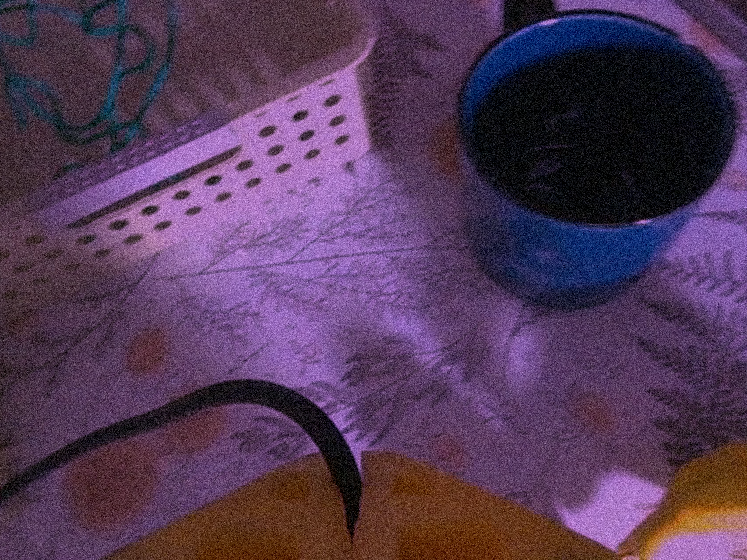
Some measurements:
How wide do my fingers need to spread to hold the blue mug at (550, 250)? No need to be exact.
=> about 83 millimetres
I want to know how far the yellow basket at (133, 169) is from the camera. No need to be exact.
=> about 248 millimetres
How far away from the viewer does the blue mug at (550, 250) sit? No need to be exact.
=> about 229 millimetres
